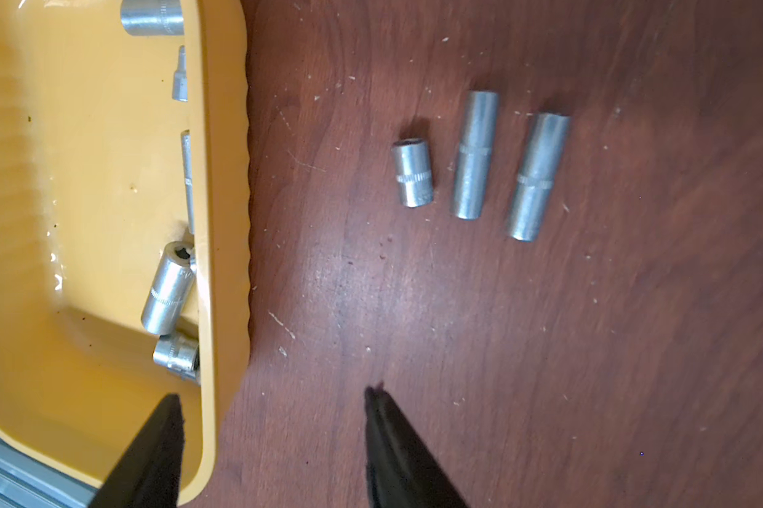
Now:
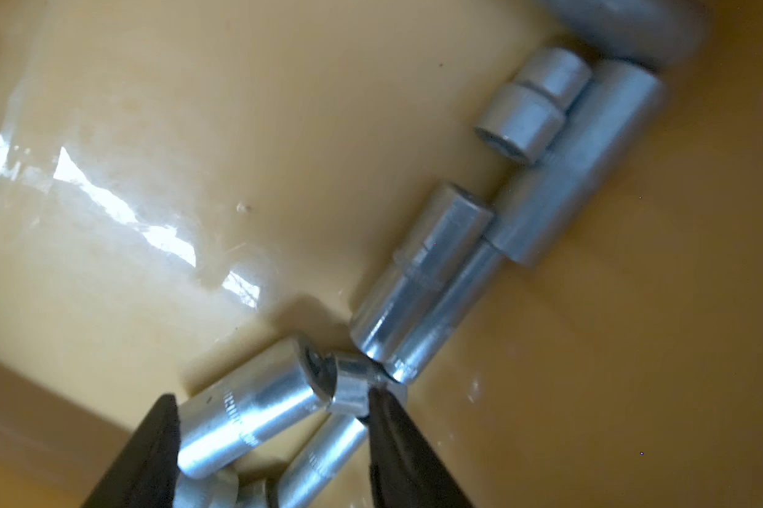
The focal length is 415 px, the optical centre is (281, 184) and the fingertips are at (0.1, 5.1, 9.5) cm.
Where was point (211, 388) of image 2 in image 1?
[153, 286]
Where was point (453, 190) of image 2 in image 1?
[181, 134]
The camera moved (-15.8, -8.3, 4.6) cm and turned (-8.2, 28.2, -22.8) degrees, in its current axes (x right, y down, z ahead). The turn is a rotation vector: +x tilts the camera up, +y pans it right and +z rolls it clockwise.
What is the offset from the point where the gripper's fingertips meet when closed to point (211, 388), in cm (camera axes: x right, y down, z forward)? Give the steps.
Match in image 1: (153, 286)
Lens distortion: small
Without the rotation = (153, 286) rotated by (8.2, -28.2, 22.8) degrees = (-160, 123)
Shift in x = -160 - 211 = -371 px
Pixels from centre = -160 - 281 = -441 px
Depth = (focal length * move right - pixels from centre * move ahead) / shift = (415 * (-15.8) - (-441) * 4.6) / (-371) = (-6557 - (-2028.6)) / (-371) = -4528.4 / (-371) = 12.2 cm
Right of the camera: about -2.1 cm
Down from the camera: about 5.6 cm
From the fingertips = (right, down, depth) - fingertips = (-2.1, 5.6, 12.2) - (0.1, 5.1, 9.5) = (-2.2, 0.5, 2.7) cm
Between the fingers? no
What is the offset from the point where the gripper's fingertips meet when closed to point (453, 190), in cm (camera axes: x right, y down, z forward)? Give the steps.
Match in image 1: (181, 134)
Lens distortion: small
Without the rotation = (181, 134) rotated by (8.2, -28.2, 22.8) degrees = (-37, -47)
Shift in x = -37 - 453 = -490 px
Pixels from centre = -37 - 281 = -318 px
Depth = (focal length * move right - pixels from centre * move ahead) / shift = (415 * (-15.8) - (-318) * 4.6) / (-490) = (-6557 - (-1462.8)) / (-490) = -5094.2 / (-490) = 10.4 cm
Right of the camera = (x - centre x) * depth / focal length = (453 - 281) * 10.4 / 415 = 4.3 cm
Down from the camera = (y - centre y) * depth / focal length = (190 - 184) * 10.4 / 415 = 0.2 cm
From the fingertips = (right, down, depth) - fingertips = (4.3, 0.2, 10.4) - (0.1, 5.1, 9.5) = (4.2, -4.9, 0.9) cm
Between the fingers? no
